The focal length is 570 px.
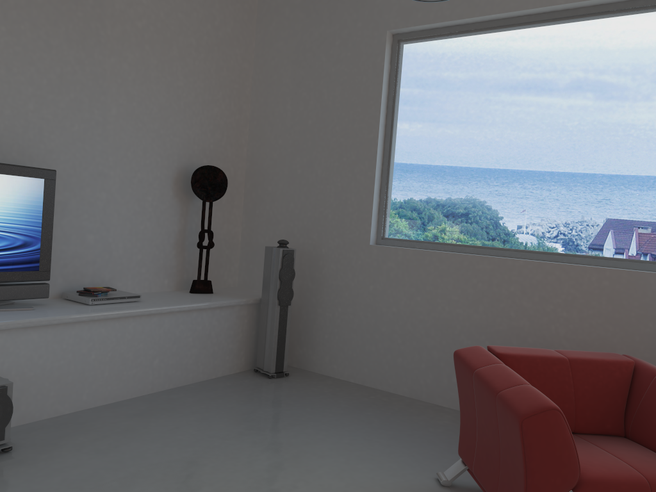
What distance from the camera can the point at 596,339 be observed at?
3.81 metres

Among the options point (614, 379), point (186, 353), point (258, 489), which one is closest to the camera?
point (258, 489)

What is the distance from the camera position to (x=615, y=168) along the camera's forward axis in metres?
3.88

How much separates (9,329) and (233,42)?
10.9 feet

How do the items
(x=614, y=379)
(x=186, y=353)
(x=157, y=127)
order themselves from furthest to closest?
(x=157, y=127) > (x=186, y=353) > (x=614, y=379)

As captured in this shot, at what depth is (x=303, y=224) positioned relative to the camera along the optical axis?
206 inches

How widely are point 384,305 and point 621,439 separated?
2.15 metres

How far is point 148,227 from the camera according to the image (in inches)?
188

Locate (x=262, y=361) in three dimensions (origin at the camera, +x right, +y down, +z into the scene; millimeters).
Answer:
(-564, 1003, 4929)

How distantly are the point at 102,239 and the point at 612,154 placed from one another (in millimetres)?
3787

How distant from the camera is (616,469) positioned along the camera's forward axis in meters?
2.43

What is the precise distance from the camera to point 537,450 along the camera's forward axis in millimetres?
2294

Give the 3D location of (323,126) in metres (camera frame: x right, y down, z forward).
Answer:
(-0.04, -1.08, 5.13)

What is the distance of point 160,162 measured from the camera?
481 cm

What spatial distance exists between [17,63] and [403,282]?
3204mm

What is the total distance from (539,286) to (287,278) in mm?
2011

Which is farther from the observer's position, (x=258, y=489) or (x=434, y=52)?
(x=434, y=52)

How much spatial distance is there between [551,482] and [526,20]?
3.29 meters

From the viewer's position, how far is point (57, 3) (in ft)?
13.1

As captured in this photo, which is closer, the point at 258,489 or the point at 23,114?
the point at 258,489

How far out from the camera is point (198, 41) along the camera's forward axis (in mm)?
5032

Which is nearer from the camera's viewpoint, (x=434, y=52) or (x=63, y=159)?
(x=63, y=159)

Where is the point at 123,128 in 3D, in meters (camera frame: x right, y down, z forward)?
(-1.62, -0.93, 4.50)
